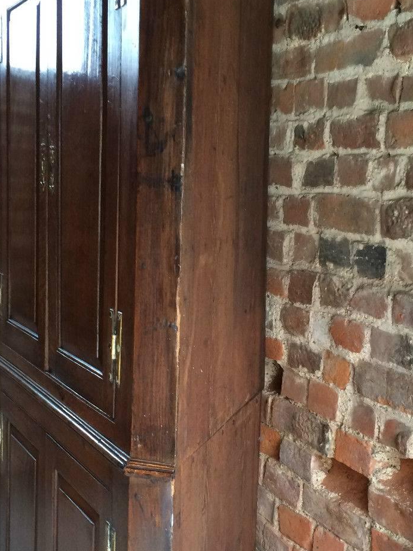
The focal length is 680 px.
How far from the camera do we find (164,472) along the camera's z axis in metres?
1.28

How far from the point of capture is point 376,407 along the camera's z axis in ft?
4.60

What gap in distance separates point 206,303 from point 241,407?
13.7 inches

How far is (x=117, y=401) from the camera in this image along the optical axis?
1.35 m

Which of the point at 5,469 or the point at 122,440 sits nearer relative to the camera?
the point at 122,440

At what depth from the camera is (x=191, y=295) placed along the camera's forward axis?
4.27 ft

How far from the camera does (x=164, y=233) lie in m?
1.25

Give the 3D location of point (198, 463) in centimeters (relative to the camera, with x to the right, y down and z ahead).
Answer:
(-2, 38, 138)

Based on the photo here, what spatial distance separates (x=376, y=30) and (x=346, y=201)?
34 centimetres

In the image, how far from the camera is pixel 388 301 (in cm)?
136

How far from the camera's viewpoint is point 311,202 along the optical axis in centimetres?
156

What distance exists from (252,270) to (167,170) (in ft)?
1.47

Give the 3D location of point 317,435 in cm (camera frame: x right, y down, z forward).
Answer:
(26, 37, 156)

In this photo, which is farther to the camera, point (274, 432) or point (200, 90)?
point (274, 432)

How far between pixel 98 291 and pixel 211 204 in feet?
0.99

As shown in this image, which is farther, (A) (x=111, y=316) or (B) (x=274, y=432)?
(B) (x=274, y=432)

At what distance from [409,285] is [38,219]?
36.9 inches

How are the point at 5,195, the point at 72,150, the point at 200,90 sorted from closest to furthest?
1. the point at 200,90
2. the point at 72,150
3. the point at 5,195

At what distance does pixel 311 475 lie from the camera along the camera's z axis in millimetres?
1593

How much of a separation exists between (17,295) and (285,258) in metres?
0.78

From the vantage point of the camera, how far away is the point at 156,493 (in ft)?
4.22

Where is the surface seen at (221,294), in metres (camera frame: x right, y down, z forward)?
(0.03, 0.04, 1.43)

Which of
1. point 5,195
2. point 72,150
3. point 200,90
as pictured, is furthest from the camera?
point 5,195
